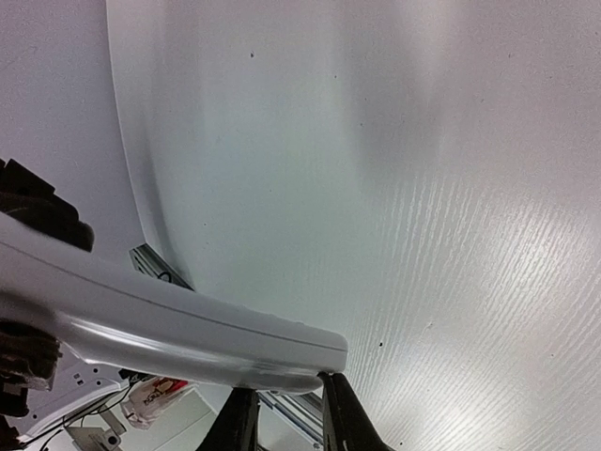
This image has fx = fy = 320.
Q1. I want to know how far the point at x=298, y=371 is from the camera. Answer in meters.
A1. 0.083 m

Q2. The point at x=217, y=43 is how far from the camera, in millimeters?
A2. 212 mm

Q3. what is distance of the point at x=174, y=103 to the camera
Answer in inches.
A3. 11.5 in

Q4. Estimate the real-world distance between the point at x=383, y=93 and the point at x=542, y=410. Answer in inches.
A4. 8.3 in

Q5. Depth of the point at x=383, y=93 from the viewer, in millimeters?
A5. 144 mm

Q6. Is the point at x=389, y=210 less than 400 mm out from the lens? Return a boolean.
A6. True

